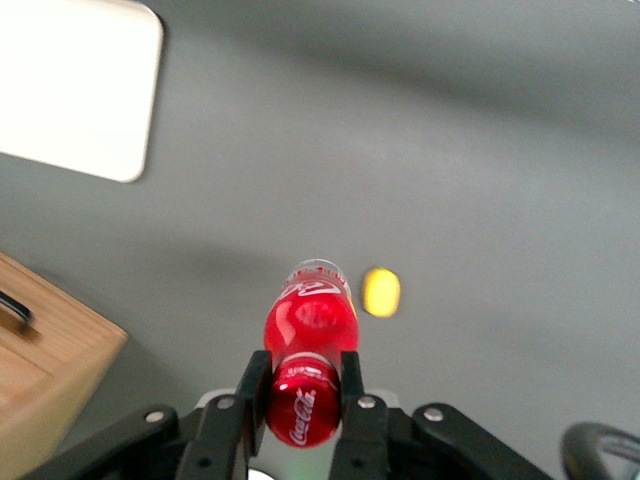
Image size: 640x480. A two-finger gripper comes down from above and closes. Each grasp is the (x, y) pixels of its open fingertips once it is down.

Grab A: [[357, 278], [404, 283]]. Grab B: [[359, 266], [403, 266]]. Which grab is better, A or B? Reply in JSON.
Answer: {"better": "A", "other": "slips"}

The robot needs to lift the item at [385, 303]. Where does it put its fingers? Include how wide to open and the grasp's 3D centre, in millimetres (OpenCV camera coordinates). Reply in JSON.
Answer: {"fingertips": [[358, 289], [402, 290]], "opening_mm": 73, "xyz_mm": [92, 83, 644]}

